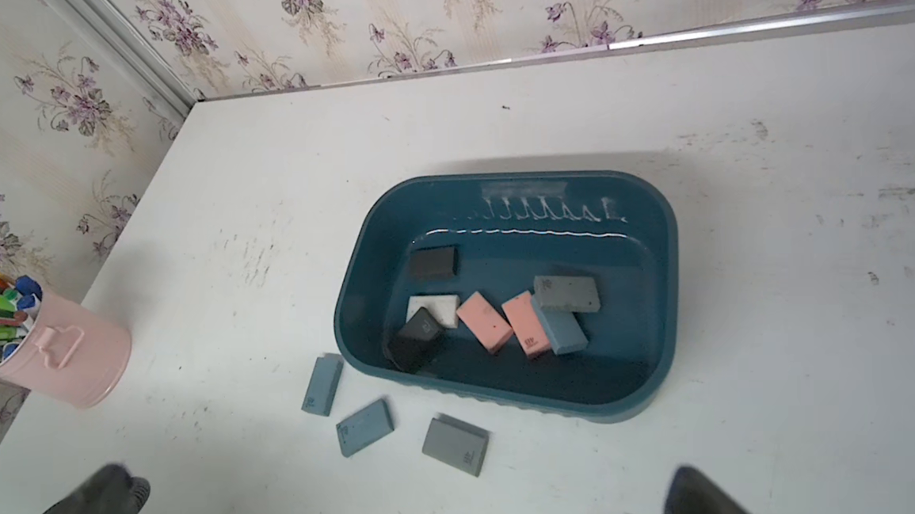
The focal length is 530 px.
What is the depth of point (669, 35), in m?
0.536
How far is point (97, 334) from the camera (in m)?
0.577
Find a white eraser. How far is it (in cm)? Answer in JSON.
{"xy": [438, 303], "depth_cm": 45.4}
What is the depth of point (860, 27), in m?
0.442
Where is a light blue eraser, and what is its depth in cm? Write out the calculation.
Pixel: (364, 428)
Edge pixels: (339, 442), (389, 413)
Span in the image = sqrt((389 - 339)^2 + (442 - 413)^2) = 58 px
Real span: about 4.7 cm
Distance from the camera = focal length * real span / span in the image = 530 * 4.7 / 58 = 42.9 cm
